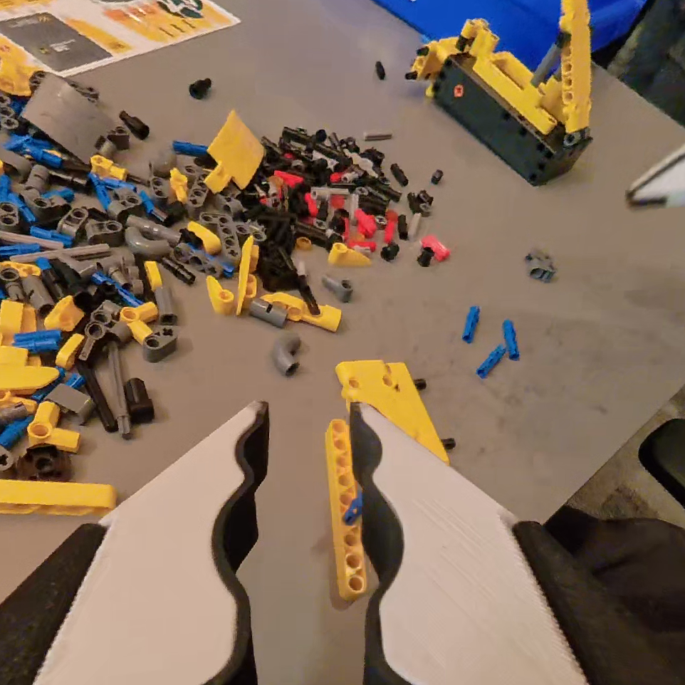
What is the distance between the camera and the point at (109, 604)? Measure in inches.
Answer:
2.8 in
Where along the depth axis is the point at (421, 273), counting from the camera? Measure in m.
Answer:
0.324 m
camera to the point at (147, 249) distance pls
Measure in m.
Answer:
0.260 m
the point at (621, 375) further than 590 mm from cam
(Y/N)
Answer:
N
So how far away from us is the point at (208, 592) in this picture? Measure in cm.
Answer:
7.5 cm
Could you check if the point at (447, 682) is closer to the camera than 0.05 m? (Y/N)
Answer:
N
